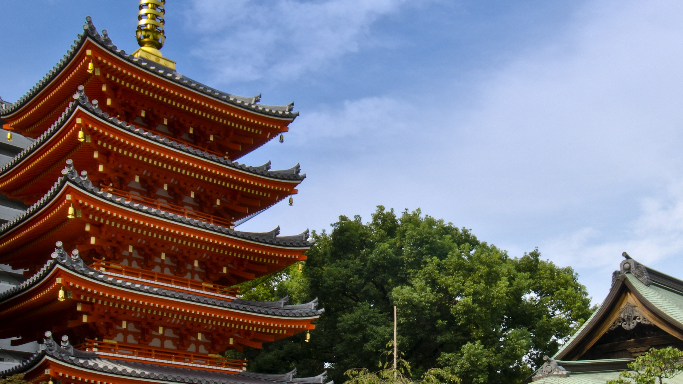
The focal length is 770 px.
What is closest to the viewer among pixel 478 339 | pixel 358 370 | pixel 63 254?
pixel 63 254

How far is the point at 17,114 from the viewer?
24259 mm

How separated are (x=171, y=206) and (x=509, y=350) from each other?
13.1 m

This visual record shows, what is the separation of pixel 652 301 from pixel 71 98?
16.7 m

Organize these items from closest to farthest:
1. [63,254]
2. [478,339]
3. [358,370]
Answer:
[63,254] < [358,370] < [478,339]

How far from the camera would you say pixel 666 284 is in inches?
913

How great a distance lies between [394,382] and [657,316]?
7765 millimetres

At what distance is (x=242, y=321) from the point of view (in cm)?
2075

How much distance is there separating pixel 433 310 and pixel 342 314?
11.3ft

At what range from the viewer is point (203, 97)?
878 inches

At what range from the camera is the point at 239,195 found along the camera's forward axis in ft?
76.4

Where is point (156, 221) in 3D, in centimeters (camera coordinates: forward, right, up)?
(1986, -456, -77)

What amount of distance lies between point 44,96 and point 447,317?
15.2 meters

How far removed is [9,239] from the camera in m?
22.3

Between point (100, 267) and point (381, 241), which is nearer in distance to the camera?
point (100, 267)

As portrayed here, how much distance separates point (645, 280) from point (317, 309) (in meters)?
10.3

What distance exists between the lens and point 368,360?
27.7m

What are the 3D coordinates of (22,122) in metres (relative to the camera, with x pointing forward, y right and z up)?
(24.30, -9.35, 1.99)

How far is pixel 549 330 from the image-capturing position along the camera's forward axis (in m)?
29.2

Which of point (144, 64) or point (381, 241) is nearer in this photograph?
point (144, 64)

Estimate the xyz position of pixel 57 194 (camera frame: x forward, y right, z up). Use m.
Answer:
(19.25, -6.69, -0.10)

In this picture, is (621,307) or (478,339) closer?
(621,307)

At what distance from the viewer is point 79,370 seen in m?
17.3
